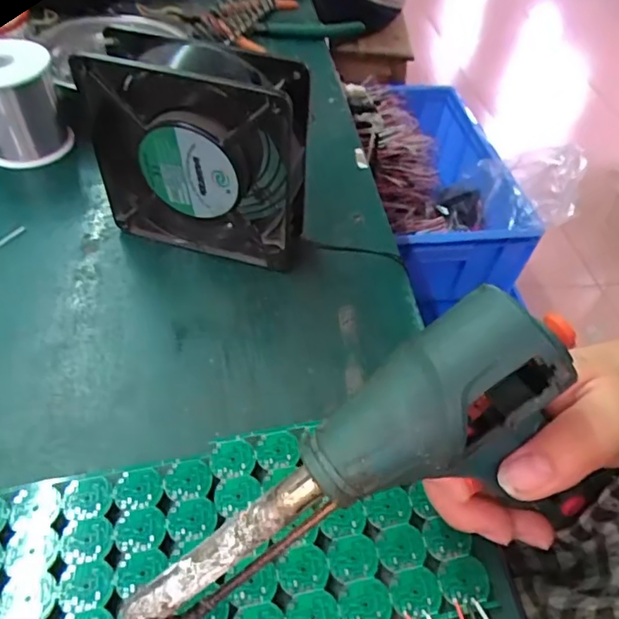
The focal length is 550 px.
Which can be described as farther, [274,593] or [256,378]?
[256,378]

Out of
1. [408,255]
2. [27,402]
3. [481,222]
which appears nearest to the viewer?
[27,402]

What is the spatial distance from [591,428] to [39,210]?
361mm

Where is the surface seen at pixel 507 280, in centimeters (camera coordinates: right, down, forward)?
(36.1, -5.3, 100.1)

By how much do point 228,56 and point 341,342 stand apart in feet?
0.551

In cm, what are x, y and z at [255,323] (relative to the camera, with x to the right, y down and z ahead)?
(-3.2, 0.9, 32.4)

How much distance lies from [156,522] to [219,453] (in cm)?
4.1

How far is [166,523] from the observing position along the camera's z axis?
23.8cm

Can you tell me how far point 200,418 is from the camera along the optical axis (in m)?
0.281

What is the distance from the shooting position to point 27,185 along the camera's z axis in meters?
0.403

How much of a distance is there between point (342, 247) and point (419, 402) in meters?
0.197

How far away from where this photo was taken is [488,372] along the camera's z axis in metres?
0.165

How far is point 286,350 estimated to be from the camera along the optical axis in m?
0.313

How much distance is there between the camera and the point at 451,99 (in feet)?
4.302

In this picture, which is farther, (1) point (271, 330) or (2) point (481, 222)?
(2) point (481, 222)

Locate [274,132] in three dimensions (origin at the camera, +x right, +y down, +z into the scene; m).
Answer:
(-0.018, -0.091, 0.283)

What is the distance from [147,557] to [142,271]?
178mm

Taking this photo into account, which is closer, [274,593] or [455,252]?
[274,593]

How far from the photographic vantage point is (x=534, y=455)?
0.192 metres

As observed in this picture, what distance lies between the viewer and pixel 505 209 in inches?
39.72

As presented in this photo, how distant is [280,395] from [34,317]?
0.493 ft

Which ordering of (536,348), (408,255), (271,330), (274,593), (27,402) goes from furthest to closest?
(408,255)
(271,330)
(27,402)
(274,593)
(536,348)

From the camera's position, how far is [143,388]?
290 millimetres
